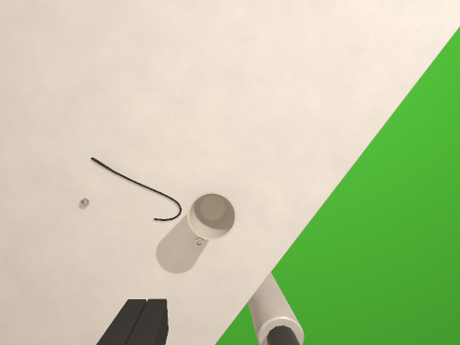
Q1. Could you work out the full three-part move from my fingertips to the surface at x=286, y=59 (centimetres)? Round it. Use a full sentence.
A1. In the end effector's own frame, reaching the surface at x=286, y=59 takes a move of 16 cm to the right, 25 cm up and 32 cm forward.

Q2. Determine the left-right offset of the cup from the fingertips. Measure in centimetres. Round it. Use a full sentence.
A2. Centering the tool tip on the cup calls for a sideways translation of 3 cm to the right.

Q3. depth of the cup
Measure in centimetres. Round it. Use a full sentence.
A3. The estimated depth of the cup from the camera is 42 cm.

Q4. Tell me the gap between the fingertips and the surface at x=157, y=290. Measure in centimetres. Round it. Use a full sentence.
A4. The surface at x=157, y=290 sits 35 cm from the gripper's fingertips.

Q5. Distance from the jaw tips to the surface at x=168, y=96 along the approach axis (centimetres)? Round it. Use a full sentence.
A5. The gripper's remaining advance to be level with the surface at x=168, y=96 is 31 cm.

Q6. Measure how far the surface at x=168, y=96 sits above or below the gripper's centerline in the wrist view. Measure in centimetres. Round it. Use a full sentence.
A6. Relative to where the jaws point in the wrist view, the surface at x=168, y=96 is 19 cm up.

